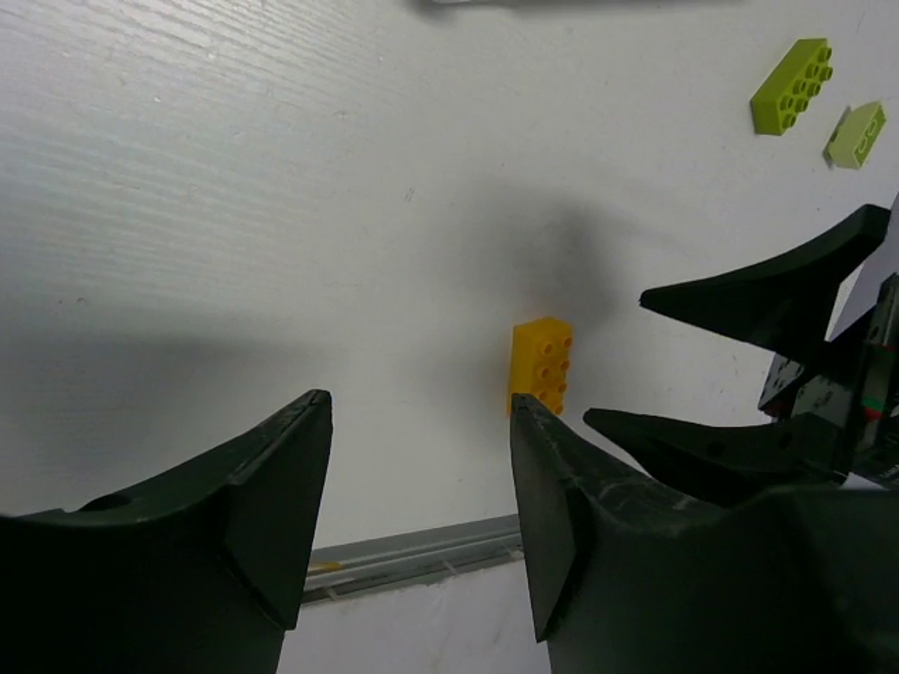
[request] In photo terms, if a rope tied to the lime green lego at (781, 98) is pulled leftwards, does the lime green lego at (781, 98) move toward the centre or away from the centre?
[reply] Toward the centre
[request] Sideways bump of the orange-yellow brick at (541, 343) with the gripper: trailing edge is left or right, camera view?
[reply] Left
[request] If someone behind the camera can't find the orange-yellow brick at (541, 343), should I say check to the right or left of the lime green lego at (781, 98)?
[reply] Left
